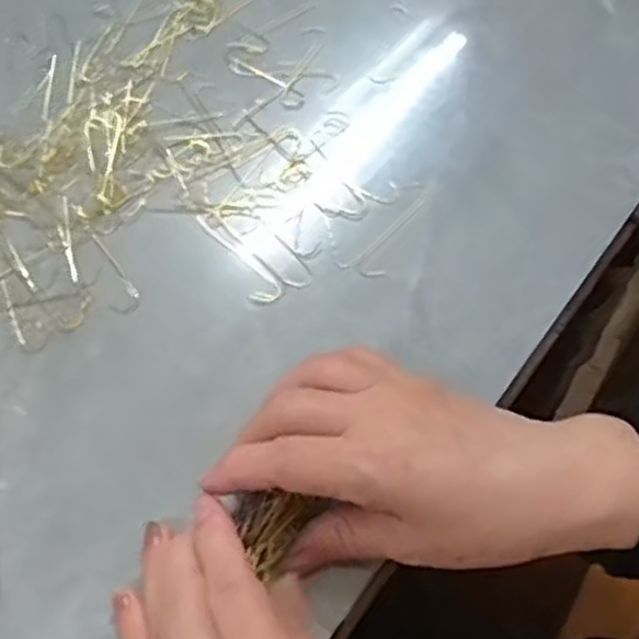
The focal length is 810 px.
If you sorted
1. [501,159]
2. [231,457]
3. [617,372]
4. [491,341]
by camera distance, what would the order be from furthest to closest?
[617,372] → [501,159] → [491,341] → [231,457]

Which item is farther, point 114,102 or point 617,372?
point 617,372

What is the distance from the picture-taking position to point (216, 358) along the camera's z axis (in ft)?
1.299

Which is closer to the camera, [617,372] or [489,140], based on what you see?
[489,140]

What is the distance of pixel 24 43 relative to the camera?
49.7cm

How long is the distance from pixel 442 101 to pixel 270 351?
183 millimetres

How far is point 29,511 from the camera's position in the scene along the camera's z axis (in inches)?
14.68

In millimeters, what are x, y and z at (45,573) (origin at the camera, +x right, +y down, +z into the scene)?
(-113, 104, 361)

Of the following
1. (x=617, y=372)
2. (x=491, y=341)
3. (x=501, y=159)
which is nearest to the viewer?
(x=491, y=341)

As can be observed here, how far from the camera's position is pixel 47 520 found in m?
0.370

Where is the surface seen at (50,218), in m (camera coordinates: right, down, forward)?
(-0.141, -0.055, 0.437)

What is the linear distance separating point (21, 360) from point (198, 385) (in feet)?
0.291

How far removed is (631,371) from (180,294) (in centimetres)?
47.8

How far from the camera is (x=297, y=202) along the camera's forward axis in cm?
43.9

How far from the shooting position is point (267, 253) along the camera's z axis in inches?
16.60

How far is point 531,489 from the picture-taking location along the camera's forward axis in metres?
0.313

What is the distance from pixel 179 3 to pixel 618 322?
0.725 metres

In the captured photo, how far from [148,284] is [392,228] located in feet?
0.421

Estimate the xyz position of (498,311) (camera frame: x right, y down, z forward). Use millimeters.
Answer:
(90, -5, 402)

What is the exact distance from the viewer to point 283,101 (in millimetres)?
467

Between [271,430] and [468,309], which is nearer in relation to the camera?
[271,430]

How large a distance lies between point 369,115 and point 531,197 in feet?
0.347

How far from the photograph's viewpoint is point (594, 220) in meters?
0.421
